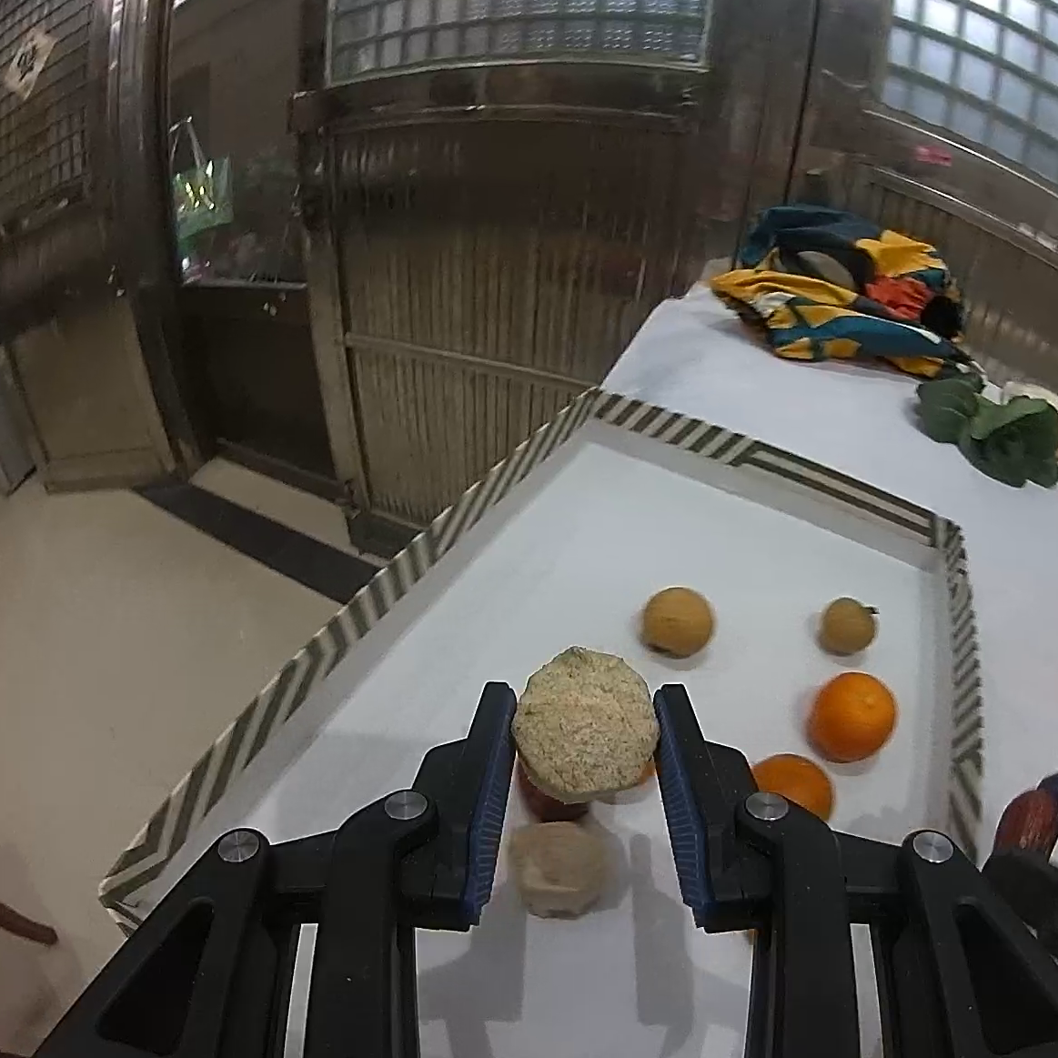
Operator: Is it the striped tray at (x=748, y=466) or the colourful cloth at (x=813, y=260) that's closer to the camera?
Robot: The striped tray.
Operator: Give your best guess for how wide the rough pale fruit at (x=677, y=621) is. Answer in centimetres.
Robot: Approx. 2.9 cm.
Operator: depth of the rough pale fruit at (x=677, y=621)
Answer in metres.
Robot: Approx. 0.208 m.
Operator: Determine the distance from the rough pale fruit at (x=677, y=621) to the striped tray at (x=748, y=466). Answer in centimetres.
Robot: Approx. 12.7 cm.
